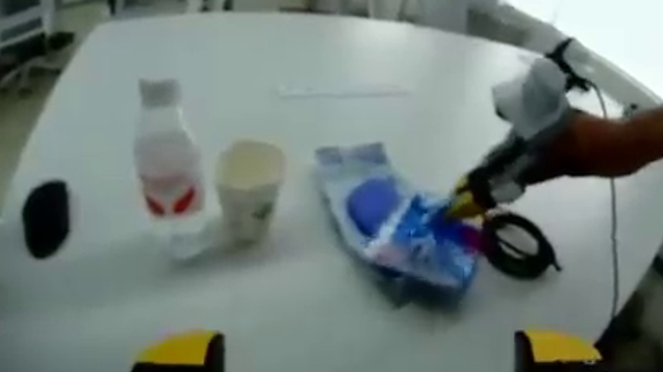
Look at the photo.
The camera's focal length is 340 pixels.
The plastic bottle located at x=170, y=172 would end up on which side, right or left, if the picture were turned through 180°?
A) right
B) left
A
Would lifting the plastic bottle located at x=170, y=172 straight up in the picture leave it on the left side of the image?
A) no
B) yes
B
